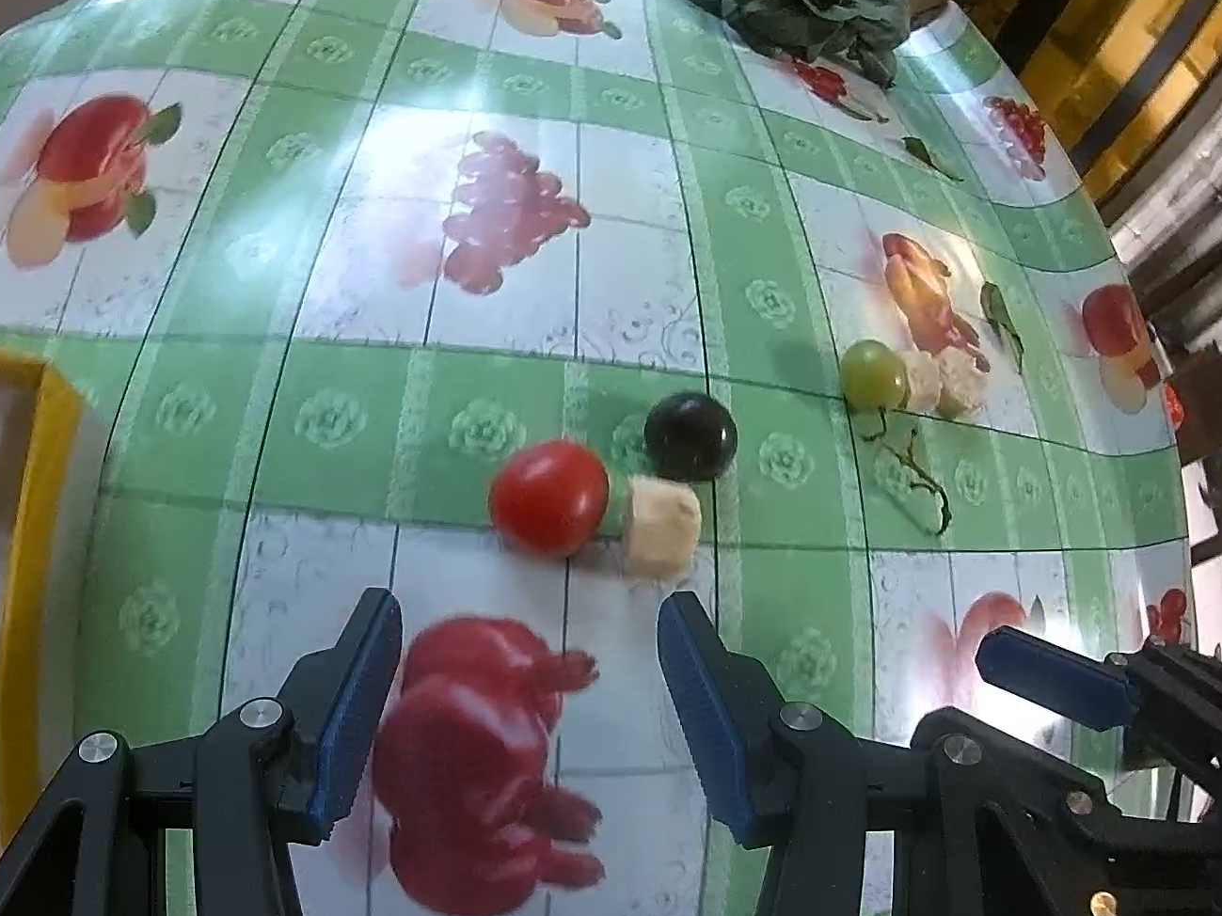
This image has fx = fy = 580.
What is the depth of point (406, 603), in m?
0.156
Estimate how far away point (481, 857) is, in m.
0.132
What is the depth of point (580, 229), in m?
0.212
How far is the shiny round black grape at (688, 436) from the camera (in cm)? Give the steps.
Real size ≈ 2.8 cm
Edge pixels: (642, 434), (736, 440)
Apparent size = √((736 − 642)² + (440 − 434)²) = 94 px
Distance from the camera = focal length × real size ÷ apparent size = 580 × 2.8 ÷ 94 = 17.3 cm
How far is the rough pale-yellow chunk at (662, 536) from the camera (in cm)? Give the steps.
Real size ≈ 2.7 cm
Edge pixels: (659, 582), (667, 480)
Apparent size = √((667 − 659)² + (582 − 480)²) = 102 px
Distance from the camera = focal length × real size ÷ apparent size = 580 × 2.7 ÷ 102 = 15.4 cm
